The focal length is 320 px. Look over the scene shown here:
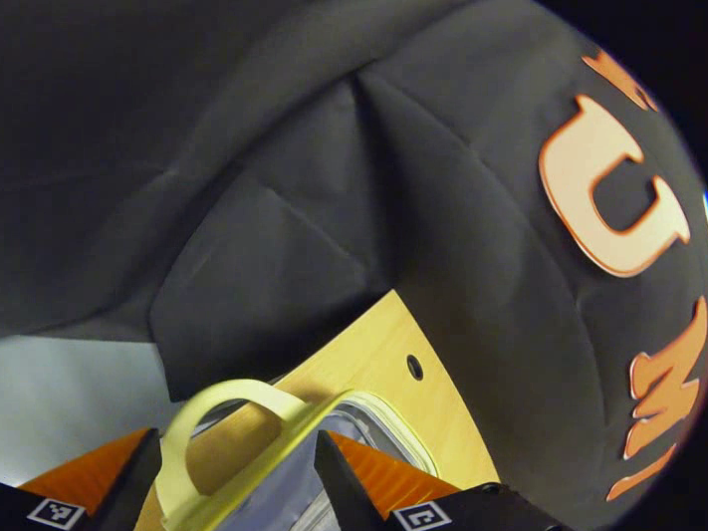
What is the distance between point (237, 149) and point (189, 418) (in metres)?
0.611

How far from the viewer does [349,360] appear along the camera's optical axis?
42.8cm

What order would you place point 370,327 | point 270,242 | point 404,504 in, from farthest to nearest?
point 270,242 > point 370,327 > point 404,504

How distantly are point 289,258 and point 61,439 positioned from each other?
0.995 metres

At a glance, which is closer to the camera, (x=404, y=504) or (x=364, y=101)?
(x=404, y=504)

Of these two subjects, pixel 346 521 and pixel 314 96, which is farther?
pixel 314 96

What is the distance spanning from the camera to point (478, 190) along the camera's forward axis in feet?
1.937

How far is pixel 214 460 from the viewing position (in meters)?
0.181

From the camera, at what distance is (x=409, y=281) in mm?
713

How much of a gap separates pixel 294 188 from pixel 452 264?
393 mm

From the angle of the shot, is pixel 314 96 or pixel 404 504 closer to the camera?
pixel 404 504

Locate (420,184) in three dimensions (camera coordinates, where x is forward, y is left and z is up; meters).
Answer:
(0.638, -0.147, 0.187)

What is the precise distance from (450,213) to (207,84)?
51.5 centimetres

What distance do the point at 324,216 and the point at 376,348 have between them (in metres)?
0.366

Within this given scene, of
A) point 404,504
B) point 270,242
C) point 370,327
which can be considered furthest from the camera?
point 270,242

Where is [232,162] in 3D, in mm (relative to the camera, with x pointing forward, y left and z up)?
(640, 250, 267)

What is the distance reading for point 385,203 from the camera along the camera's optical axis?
69.2 centimetres

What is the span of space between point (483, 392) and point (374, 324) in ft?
1.308

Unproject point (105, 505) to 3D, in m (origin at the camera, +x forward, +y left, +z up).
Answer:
(0.044, 0.063, -0.079)

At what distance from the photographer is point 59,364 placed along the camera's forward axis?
0.678 meters

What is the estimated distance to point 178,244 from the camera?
72.0 centimetres

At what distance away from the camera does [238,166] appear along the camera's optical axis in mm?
664

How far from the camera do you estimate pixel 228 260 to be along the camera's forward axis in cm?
76.1
